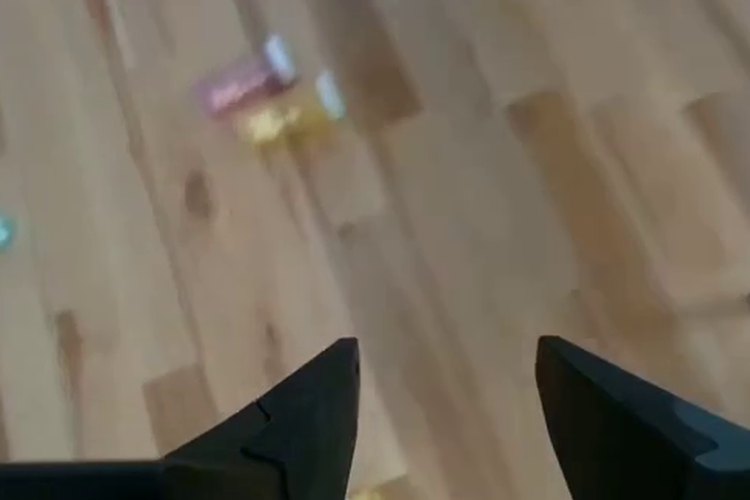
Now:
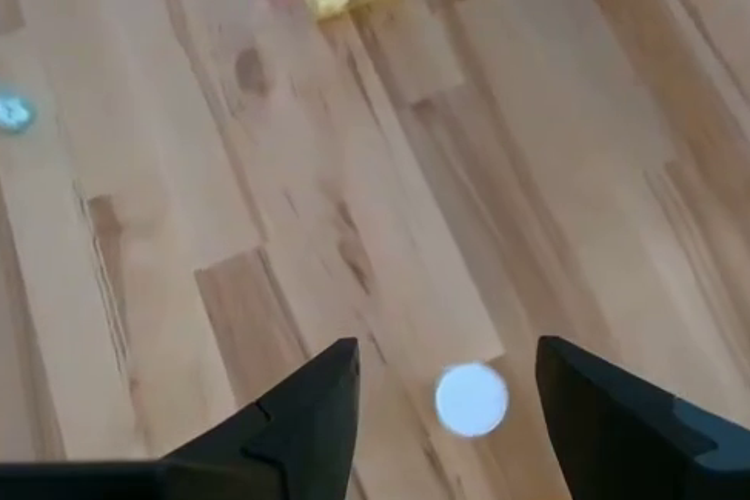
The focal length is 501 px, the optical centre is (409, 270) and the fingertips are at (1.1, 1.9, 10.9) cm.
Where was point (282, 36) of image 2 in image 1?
[226, 160]
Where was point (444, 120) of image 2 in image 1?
[365, 245]
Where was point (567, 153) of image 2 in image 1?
[477, 279]
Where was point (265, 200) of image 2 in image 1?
[203, 319]
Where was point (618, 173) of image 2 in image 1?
[524, 299]
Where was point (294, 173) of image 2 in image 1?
[231, 294]
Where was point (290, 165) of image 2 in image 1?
[226, 285]
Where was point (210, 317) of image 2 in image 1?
[153, 430]
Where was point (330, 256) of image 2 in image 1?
[255, 372]
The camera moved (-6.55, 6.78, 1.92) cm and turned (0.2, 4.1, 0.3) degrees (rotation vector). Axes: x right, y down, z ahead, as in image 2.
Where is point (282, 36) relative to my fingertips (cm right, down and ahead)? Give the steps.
Match in image 1: (226, 160)
Lens distortion: small
With the camera's turn undone = (226, 160) rotated by (-0.2, -4.1, -0.3) degrees = (184, 160)
Shift in y = 160 − 36 = 124 px
Pixels from centre = 160 − 270 = -110 px
Depth = (focal length × move down − pixels from centre × move ahead) / shift = (501 × 6.78 − (-110) × 1.92) / 124 = (3396.78 − (-211.2)) / 124 = 3607.98 / 124 = 29.1 cm
Right of the camera ≈ -7.4 cm
Down from the camera ≈ -13.8 cm
From the fingertips = (right, down, depth) − fingertips = (-7.4, -13.8, 29.1) − (1.1, 1.9, 10.9) = (-8.5, -15.7, 18.2) cm
Between the fingers? no
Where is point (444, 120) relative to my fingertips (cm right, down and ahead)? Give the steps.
Match in image 1: (365, 245)
Lens distortion: small
With the camera's turn undone = (365, 245) rotated by (-0.2, -4.1, -0.3) degrees = (328, 247)
Shift in y = 247 − 120 = 127 px
Pixels from centre = 247 − 270 = -23 px
Depth = (focal length × move down − pixels from centre × move ahead) / shift = (501 × 6.78 − (-23) × 1.92) / 127 = (3396.78 − (-44.16)) / 127 = 3440.94 / 127 = 27.1 cm
Right of the camera = (x − centre x) × depth / focal length = (444 − 409) × 27.1 / 501 = 1.9 cm
Down from the camera = (y − centre y) × depth / focal length = (120 − 270) × 27.1 / 501 = -8.1 cm
From the fingertips = (right, down, depth) − fingertips = (1.9, -8.1, 27.1) − (1.1, 1.9, 10.9) = (0.8, -10.0, 16.2) cm
Between the fingers? no
